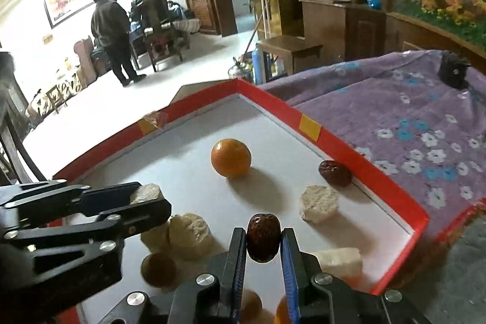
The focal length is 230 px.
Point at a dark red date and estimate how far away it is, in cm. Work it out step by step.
Position in the image: (263, 238)
Endpoints: (263, 213), (263, 263)
Span in the image = 263 − 213 = 50 px
Actual span ≈ 2.7 cm
Depth = focal length × actual span ÷ span in the image = 230 × 2.7 ÷ 50 = 12.4 cm
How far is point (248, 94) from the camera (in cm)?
26.0
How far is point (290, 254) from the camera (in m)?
0.094
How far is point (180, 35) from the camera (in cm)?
266.4
